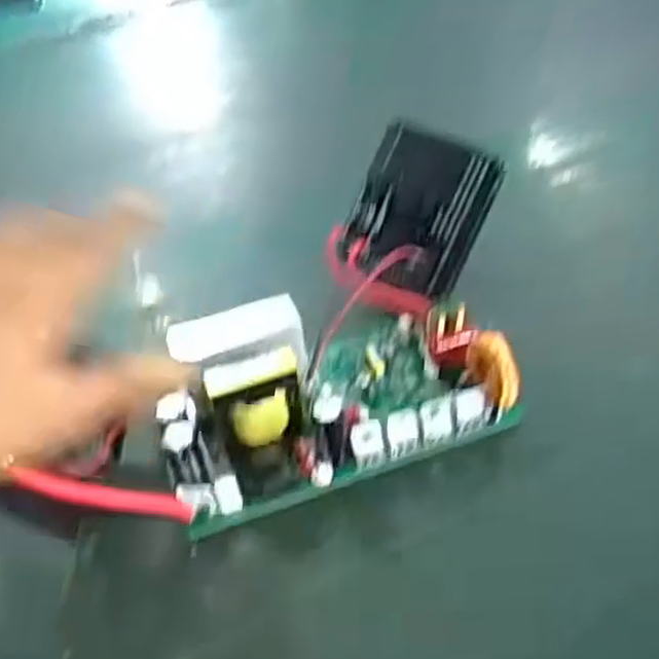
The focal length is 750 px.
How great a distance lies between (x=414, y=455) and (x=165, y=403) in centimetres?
13.4

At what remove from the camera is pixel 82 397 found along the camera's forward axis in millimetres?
313

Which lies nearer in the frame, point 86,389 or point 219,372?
point 86,389

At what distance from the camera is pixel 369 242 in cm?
47.9

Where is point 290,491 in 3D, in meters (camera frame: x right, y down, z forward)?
(-0.020, 0.083, 0.388)

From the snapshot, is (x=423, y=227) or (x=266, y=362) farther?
(x=423, y=227)

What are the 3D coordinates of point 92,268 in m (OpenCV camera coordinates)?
(-0.100, -0.025, 0.316)

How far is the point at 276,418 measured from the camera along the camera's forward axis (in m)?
0.394

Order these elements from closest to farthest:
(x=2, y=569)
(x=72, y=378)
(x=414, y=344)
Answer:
(x=72, y=378) < (x=2, y=569) < (x=414, y=344)

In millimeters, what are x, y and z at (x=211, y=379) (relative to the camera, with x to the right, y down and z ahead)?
(-59, 25, 378)

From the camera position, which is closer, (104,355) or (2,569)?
(104,355)

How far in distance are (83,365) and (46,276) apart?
0.040 meters

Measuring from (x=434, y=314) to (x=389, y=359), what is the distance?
0.122 feet

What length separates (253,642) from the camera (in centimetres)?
33.3

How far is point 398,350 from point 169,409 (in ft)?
0.458

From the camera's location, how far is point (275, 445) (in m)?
0.396

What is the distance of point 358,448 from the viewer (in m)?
0.389

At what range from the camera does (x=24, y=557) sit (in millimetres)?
376

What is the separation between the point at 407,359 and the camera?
1.459ft

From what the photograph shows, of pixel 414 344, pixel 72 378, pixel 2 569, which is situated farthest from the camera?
pixel 414 344

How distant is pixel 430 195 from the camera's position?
490 mm

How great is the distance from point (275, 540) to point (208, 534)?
0.111 ft
